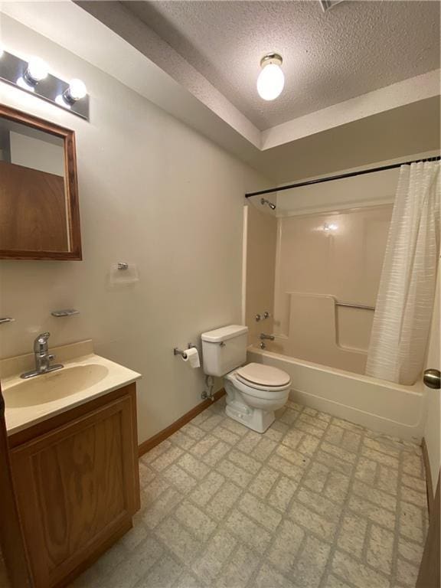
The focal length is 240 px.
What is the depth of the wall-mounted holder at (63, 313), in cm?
117.4
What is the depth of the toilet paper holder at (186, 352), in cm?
179.1
